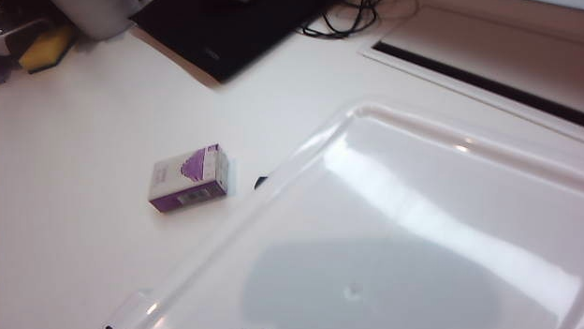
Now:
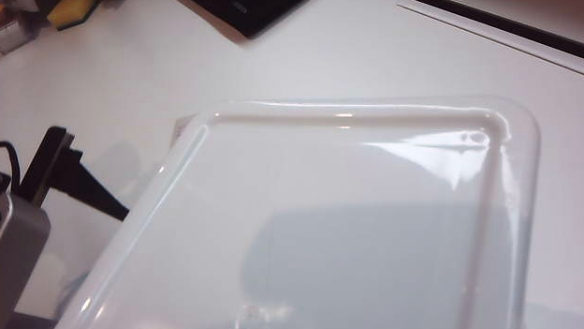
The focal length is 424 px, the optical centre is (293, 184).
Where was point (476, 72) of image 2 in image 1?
[429, 116]
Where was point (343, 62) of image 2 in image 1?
[310, 106]
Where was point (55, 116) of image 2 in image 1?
[29, 160]
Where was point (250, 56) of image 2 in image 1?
[222, 100]
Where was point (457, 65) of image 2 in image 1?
[412, 109]
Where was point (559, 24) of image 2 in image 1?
[499, 72]
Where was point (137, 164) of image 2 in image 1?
[114, 207]
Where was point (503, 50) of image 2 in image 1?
[451, 95]
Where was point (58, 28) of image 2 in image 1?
[29, 72]
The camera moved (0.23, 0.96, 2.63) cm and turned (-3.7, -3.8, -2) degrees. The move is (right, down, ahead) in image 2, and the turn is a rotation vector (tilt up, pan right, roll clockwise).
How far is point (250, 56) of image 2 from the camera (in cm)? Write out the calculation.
Same point in image 1: (222, 100)
Lens distortion: small
Corrected for the turn = (222, 100) rotated by (3.7, 3.8, 2) degrees = (253, 70)
Shift in y = 70 - 56 = 14 px
Pixels from centre = 70 - 184 = -114 px
Depth = (focal length * move down - pixels from centre * move ahead) / shift = (424 * 0.96 - (-114) * 2.63) / 14 = (407.04 - (-299.82)) / 14 = 706.86 / 14 = 50.5 cm
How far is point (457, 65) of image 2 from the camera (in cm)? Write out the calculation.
Same point in image 1: (412, 109)
Lens distortion: small
Corrected for the turn = (412, 109) rotated by (3.7, 3.8, 2) degrees = (448, 83)
Shift in y = 83 - 65 = 18 px
Pixels from centre = 83 - 184 = -101 px
Depth = (focal length * move down - pixels from centre * move ahead) / shift = (424 * 0.96 - (-101) * 2.63) / 18 = (407.04 - (-265.63)) / 18 = 672.67 / 18 = 37.4 cm
